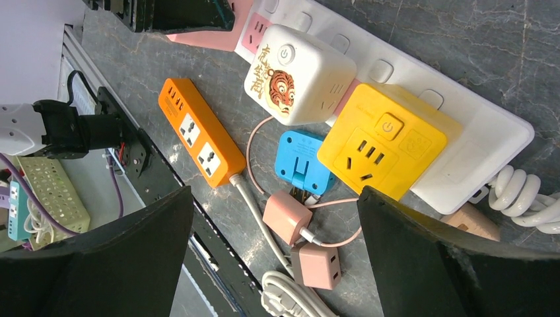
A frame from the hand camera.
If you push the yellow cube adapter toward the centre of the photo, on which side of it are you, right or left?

Right

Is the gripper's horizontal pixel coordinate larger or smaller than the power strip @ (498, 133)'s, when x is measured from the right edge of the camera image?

Larger

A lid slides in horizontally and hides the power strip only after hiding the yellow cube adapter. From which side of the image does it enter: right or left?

Left

